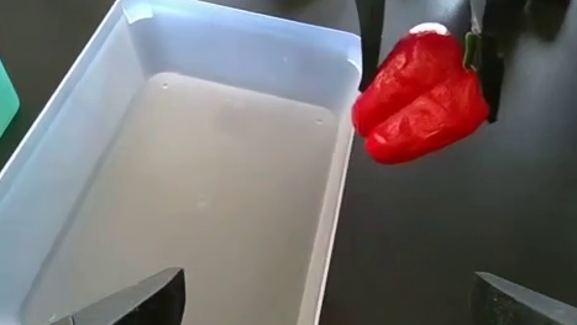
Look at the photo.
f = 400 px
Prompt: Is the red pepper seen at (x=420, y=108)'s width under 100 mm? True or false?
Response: true

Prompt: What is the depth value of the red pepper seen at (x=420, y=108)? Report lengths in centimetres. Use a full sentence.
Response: From where the picture was taken, the red pepper seen at (x=420, y=108) is about 21.3 cm away.

